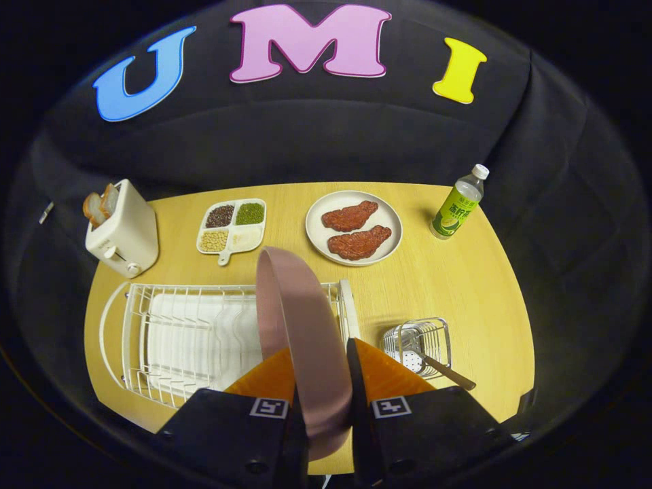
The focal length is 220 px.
is the pink plate at (x=299, y=319) closer than 5 centimetres to the camera no
What's the depth to the surface at (x=255, y=217)? A rough figure will do. 48 centimetres
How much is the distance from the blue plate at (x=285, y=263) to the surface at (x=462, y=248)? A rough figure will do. This image doesn't seem to have a blue plate in it.
Where in the image do you see any basket, and how far from the camera (in centimetres)? (x=418, y=343), 31 centimetres
